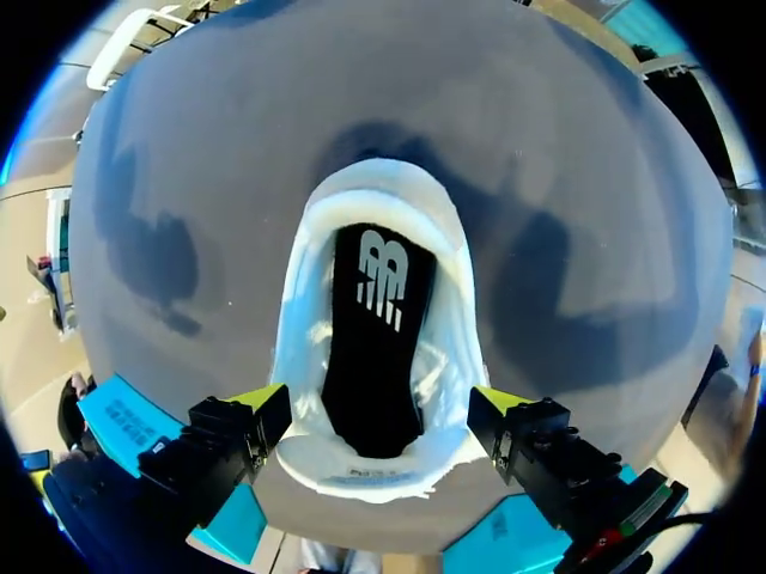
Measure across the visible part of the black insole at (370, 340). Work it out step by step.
Physical size ~ 5.1 cm
Edge pixels: (332, 337), (415, 344)
Size in pixels = sqrt((415 - 332)**2 + (344 - 337)**2) = 83 px
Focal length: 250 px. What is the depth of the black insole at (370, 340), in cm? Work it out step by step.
Depth = focal length * physical size / size in pixels = 250 * 5.1 / 83 = 15.4 cm
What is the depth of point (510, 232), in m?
0.173
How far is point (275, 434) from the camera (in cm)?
8.7
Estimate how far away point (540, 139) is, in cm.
14.9
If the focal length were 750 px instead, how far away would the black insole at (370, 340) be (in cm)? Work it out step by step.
Depth = focal length * physical size / size in pixels = 750 * 5.1 / 83 = 46.1 cm
